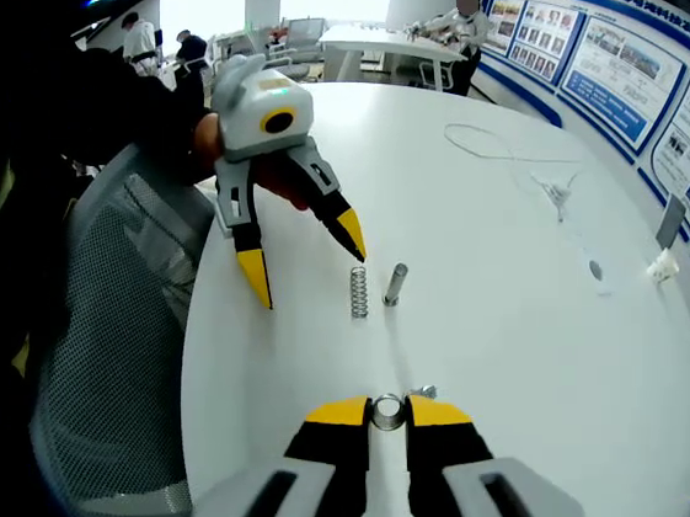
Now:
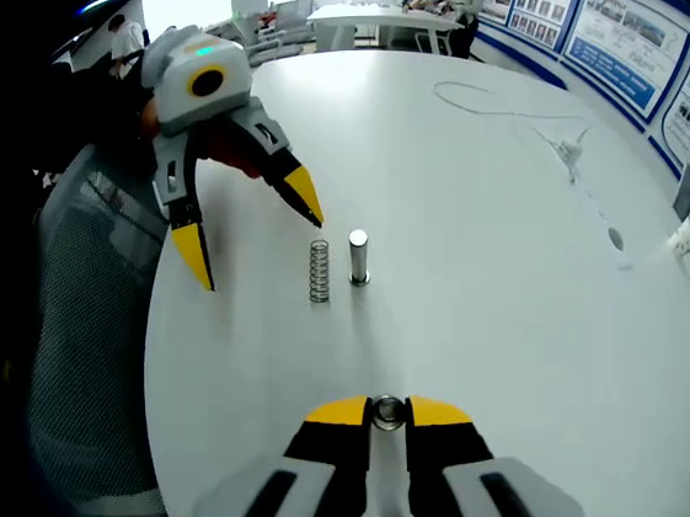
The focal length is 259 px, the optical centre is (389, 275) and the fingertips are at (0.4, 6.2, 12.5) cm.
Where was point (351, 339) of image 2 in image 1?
[385, 350]
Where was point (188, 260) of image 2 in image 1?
[251, 282]
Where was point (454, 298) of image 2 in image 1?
[463, 319]
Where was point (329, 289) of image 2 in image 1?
[367, 307]
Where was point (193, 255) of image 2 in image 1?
[257, 278]
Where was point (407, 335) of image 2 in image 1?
[428, 348]
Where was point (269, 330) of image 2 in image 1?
[315, 340]
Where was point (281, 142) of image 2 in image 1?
[333, 184]
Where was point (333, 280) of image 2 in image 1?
[370, 300]
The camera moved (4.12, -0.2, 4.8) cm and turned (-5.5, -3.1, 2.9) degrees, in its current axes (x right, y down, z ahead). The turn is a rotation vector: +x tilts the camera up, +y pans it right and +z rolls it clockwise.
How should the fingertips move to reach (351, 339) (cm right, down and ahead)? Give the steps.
Match in image 1: (385, 350)
Lens distortion: small
Without the rotation = (385, 350) rotated by (5.5, 3.1, -2.9) degrees = (402, 324)
Parallax in x = 402 - 351 = 51 px
Pixels from centre = 402 - 389 = 13 px
Depth = (focal length × move right - pixels from centre × move ahead) / parallax = (259 × 4.12 - 13 × 4.8) / 51 = (1067.08 - 62.4) / 51 = 1004.68 / 51 = 19.7 cm
Right of the camera = (x - centre x) × depth / focal length = (351 - 389) × 19.7 / 259 = -2.9 cm
Down from the camera = (y - centre y) × depth / focal length = (339 - 275) × 19.7 / 259 = 4.9 cm
Offset = (right, down, depth) - fingertips = (-2.9, 4.9, 19.7) - (0.4, 6.2, 12.5) = (-3.3, -1.3, 7.2) cm
Would closing now pinch that exact spot? no
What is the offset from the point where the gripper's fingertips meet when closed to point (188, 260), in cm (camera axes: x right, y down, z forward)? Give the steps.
Match in image 1: (251, 282)
Lens distortion: too large to triangulate
Depth ≈ 14.0 cm
Right of the camera ≈ -13.9 cm
Down from the camera ≈ -1.1 cm
Offset = (right, down, depth) - fingertips = (-13.9, -1.1, 14.0) - (0.4, 6.2, 12.5) = (-14.3, -7.3, 1.5) cm
Would closing now pinch that exact spot? no
